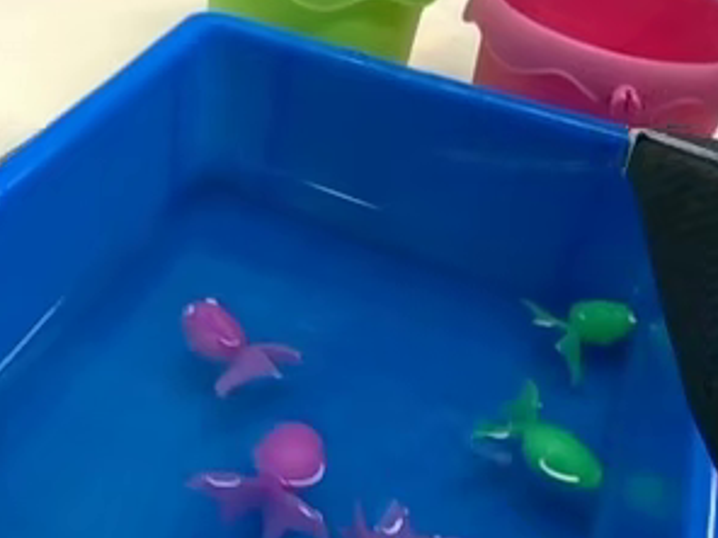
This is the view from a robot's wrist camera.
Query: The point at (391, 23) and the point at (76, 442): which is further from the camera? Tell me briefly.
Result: The point at (391, 23) is farther.
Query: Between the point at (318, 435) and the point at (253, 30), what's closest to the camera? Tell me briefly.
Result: The point at (318, 435) is closer to the camera.
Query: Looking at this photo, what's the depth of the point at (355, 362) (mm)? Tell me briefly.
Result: Around 301 mm.
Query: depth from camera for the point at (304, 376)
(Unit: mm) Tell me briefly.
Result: It's 291 mm away.
